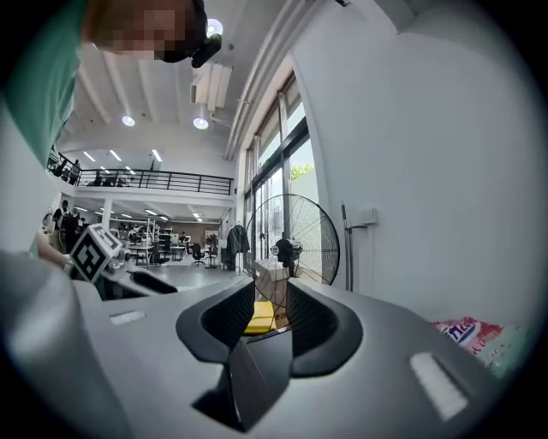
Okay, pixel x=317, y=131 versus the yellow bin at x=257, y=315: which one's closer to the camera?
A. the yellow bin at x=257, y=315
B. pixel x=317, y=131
A
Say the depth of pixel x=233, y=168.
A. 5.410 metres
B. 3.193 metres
A
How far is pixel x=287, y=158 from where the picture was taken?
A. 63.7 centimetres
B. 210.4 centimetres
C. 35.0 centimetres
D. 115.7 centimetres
B
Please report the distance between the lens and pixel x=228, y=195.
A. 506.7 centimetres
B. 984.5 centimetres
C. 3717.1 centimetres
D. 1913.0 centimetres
A
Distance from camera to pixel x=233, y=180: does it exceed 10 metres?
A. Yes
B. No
B
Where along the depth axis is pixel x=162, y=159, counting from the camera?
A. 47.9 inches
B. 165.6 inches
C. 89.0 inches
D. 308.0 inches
B
